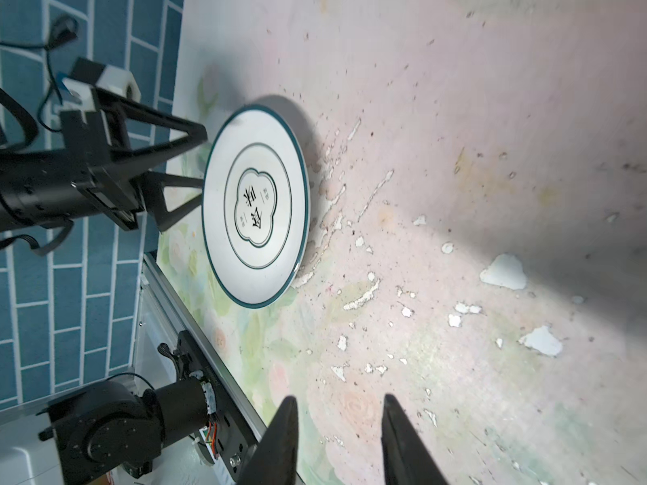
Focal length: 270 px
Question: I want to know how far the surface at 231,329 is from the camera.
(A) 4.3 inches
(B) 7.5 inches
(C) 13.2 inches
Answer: (C) 13.2 inches

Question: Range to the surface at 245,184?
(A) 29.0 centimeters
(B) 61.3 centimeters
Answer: (A) 29.0 centimeters

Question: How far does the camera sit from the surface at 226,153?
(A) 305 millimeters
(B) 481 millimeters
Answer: (A) 305 millimeters

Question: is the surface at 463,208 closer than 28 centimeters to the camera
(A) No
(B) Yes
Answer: (B) Yes

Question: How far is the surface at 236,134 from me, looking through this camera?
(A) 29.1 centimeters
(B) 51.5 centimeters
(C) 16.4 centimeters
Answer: (A) 29.1 centimeters

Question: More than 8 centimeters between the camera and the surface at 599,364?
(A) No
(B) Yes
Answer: (B) Yes

